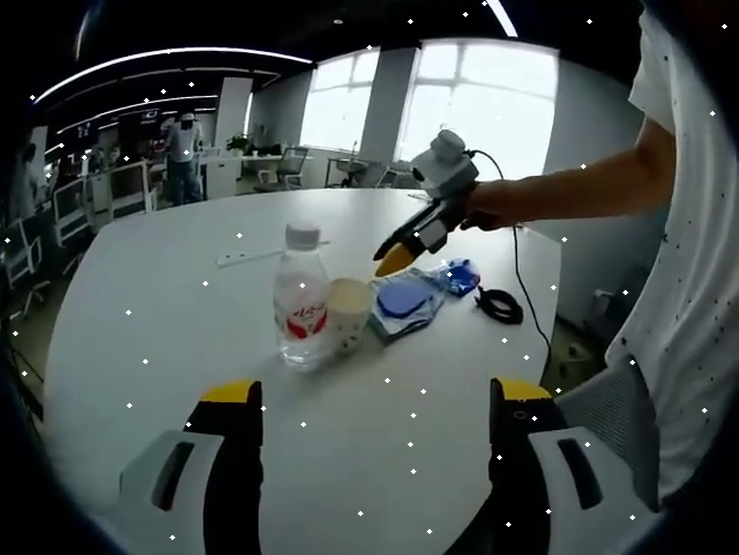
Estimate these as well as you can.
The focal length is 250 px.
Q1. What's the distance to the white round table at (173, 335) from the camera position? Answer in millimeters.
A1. ~252 millimetres

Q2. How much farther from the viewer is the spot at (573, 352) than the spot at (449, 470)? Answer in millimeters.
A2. ~1374 millimetres

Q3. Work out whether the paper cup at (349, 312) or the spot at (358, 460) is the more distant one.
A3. the paper cup at (349, 312)

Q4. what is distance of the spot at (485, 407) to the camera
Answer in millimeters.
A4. ~261 millimetres

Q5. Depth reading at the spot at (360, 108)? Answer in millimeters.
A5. ~2929 millimetres

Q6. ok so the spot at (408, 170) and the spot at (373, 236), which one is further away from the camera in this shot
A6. the spot at (408, 170)

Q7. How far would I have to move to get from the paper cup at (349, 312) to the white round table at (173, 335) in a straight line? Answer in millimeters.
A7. ~266 millimetres

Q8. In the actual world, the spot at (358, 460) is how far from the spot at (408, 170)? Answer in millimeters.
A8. ~2914 millimetres

